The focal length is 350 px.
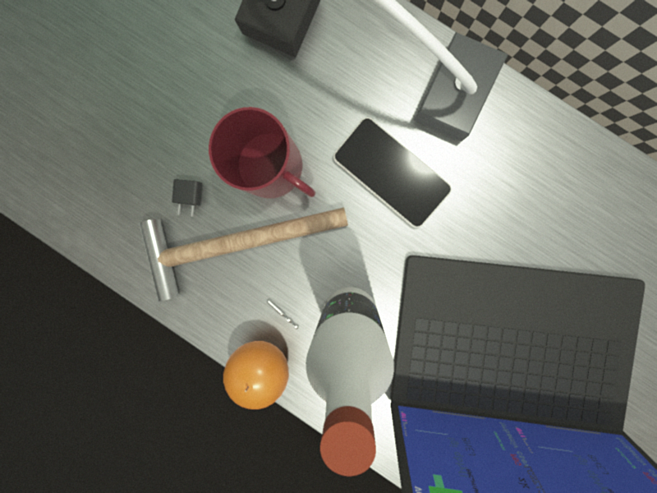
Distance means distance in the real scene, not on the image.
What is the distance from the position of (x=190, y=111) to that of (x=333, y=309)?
1.122 feet

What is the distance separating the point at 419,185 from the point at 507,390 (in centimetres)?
29.7

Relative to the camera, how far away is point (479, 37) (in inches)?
28.46

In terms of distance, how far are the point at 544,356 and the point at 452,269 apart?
0.538ft

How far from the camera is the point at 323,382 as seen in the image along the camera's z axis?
26.1 cm

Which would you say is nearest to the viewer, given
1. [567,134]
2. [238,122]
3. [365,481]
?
[238,122]

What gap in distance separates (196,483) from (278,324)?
40.4 centimetres

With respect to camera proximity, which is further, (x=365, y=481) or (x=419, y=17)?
(x=365, y=481)

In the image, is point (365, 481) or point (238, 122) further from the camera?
point (365, 481)

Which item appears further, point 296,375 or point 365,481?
point 365,481

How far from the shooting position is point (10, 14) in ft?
1.642

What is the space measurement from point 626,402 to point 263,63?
2.153 ft

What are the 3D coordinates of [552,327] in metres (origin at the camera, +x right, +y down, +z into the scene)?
(0.292, 0.106, 0.461)

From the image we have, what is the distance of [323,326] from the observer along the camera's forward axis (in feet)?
1.043

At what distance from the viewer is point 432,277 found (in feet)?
1.534

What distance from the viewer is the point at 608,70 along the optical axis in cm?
60.6

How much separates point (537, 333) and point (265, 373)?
0.353 meters

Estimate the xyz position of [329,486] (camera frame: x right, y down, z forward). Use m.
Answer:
(0.003, 0.585, 0.863)

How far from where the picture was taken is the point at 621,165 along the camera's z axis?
17.99 inches

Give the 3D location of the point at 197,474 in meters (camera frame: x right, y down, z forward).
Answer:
(-0.249, 0.434, 0.672)

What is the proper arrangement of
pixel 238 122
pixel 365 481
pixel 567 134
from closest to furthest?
1. pixel 238 122
2. pixel 567 134
3. pixel 365 481

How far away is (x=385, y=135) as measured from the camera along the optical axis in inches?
18.36

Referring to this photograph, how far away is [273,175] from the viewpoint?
483 millimetres
